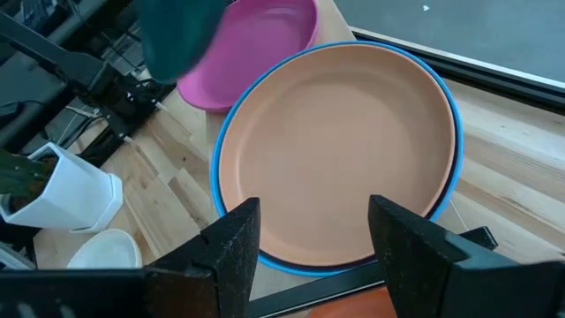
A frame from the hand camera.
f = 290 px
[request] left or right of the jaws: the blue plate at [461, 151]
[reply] right
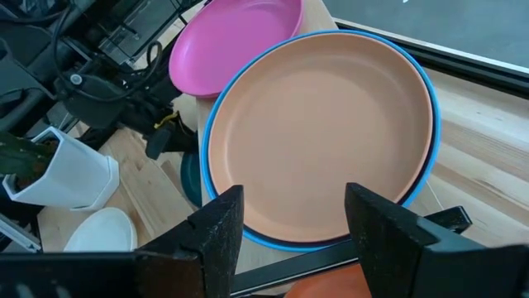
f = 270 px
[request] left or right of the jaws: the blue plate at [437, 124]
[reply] right
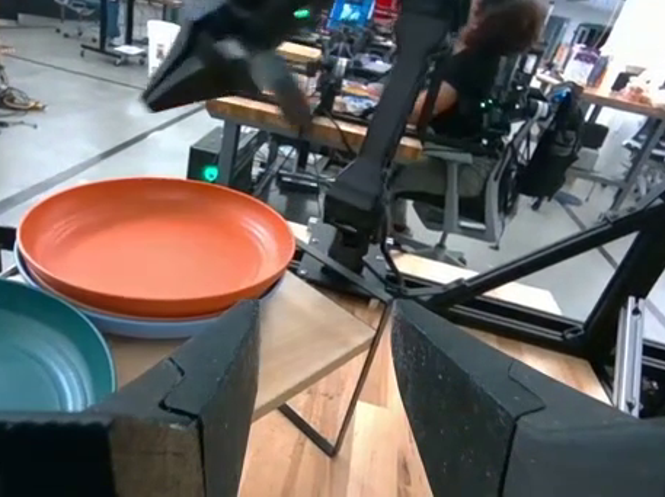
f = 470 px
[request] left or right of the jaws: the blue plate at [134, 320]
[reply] left
